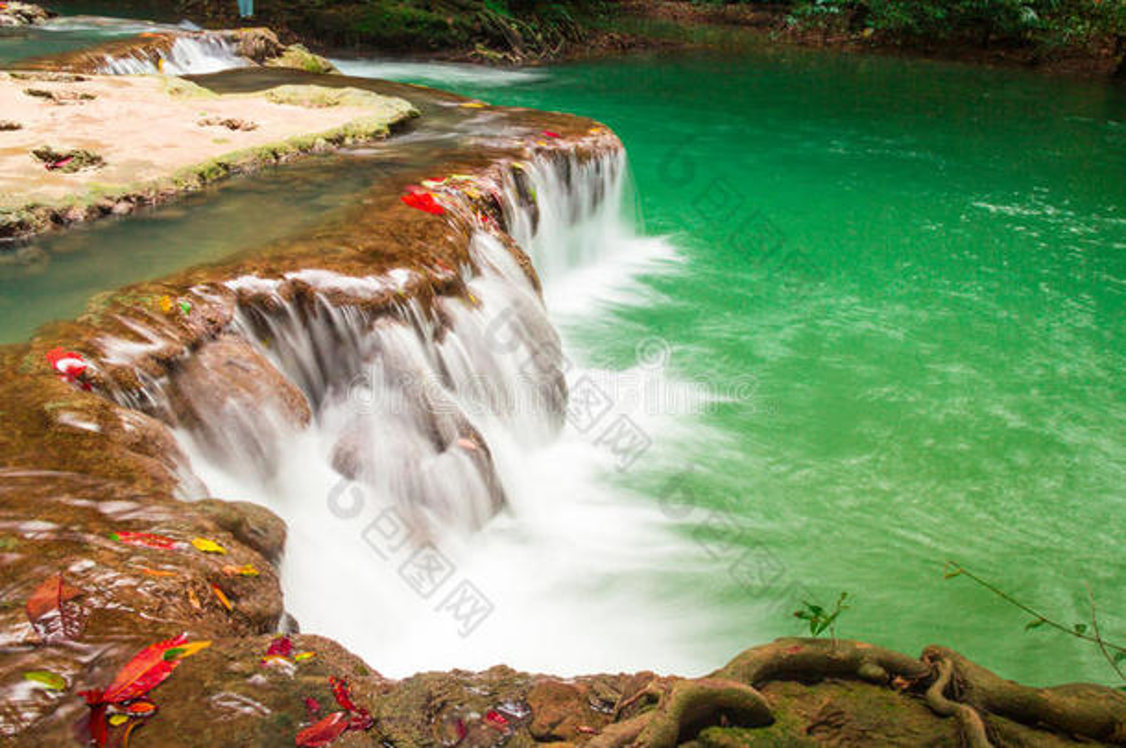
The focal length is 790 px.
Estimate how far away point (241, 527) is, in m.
2.734
